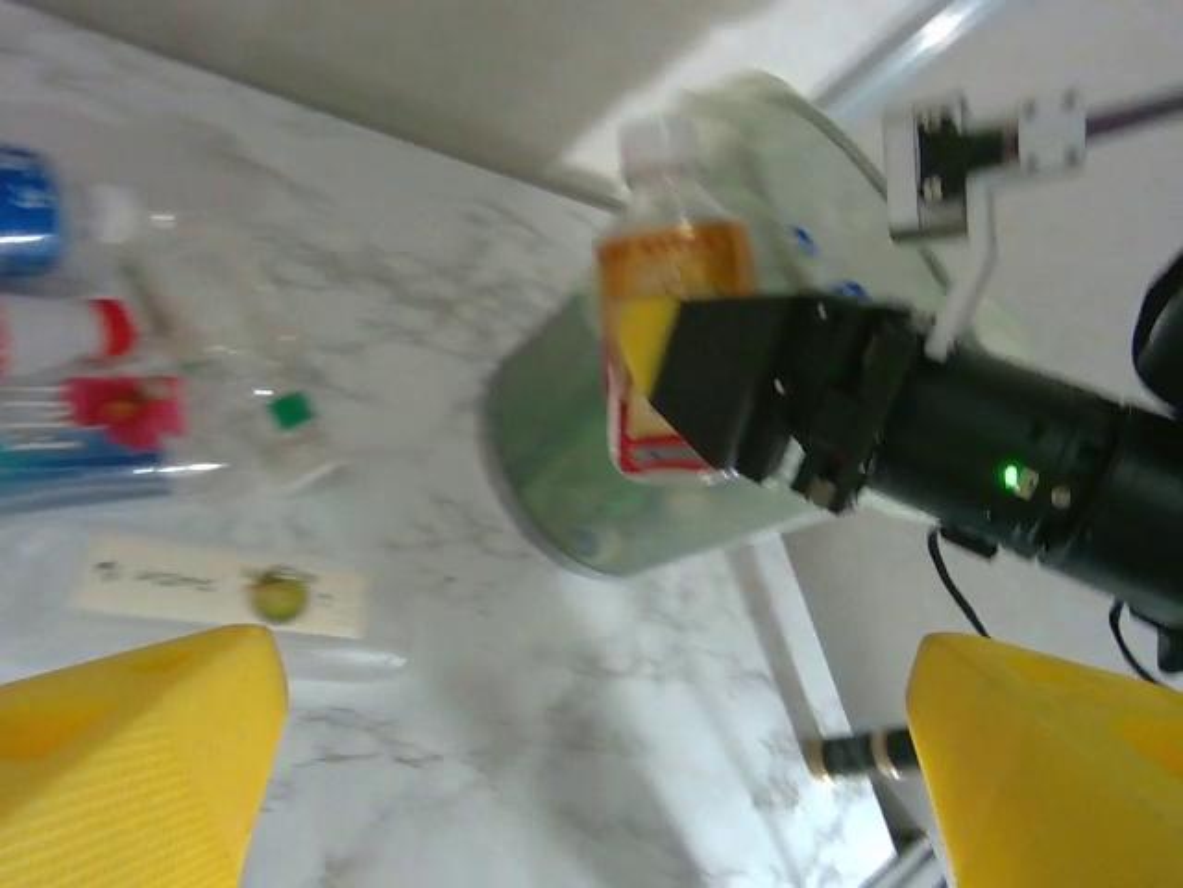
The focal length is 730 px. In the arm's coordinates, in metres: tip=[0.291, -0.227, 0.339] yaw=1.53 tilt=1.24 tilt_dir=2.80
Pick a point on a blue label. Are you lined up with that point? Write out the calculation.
Blue label: pixel (30, 198)
Spot straight below the gripper: (80, 841)
Gap right in the picture ≈ -0.127 m
Gap up in the picture ≈ 0.253 m
Picture right, in the arm's axes = (cos(yaw), sin(yaw)) = (cos(1.53), sin(1.53)) = (0.041, 0.999)
Picture up, in the arm's axes = (-sin(yaw), cos(yaw)) = (-0.999, 0.041)
Move = gap right × picture right + gap up × picture up = -0.127 × (0.041, 0.999) + 0.253 × (-0.999, 0.041) = (-0.258, -0.117) m
New position = tip + move = (0.291, -0.227) + (-0.258, -0.117) = (0.033, -0.344) m
Length of the move = √((-0.258)² + (-0.117)²) = 0.283 m
Lined up (within 0.02 m)? 0.283 ≥ 0.02, so no
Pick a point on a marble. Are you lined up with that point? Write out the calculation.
Marble: pixel (577, 729)
Spot straight below the gripper: (80, 841)
Gap right in the picture ≈ 0.267 m
Gap up in the picture ≈ 0.089 m
Picture right, in the arm's axes = (cos(yaw), sin(yaw)) = (cos(1.53), sin(1.53)) = (0.041, 0.999)
Picture up, in the arm's axes = (-sin(yaw), cos(yaw)) = (-0.999, 0.041)
Move = gap right × picture right + gap up × picture up = 0.267 × (0.041, 0.999) + 0.089 × (-0.999, 0.041) = (-0.078, 0.270) m
New position = tip + move = (0.291, -0.227) + (-0.078, 0.270) = (0.213, 0.043) m
Length of the move = √((-0.078)² + 0.270²) = 0.281 m
Lined up (within 0.02 m)? 0.281 ≥ 0.02, so no
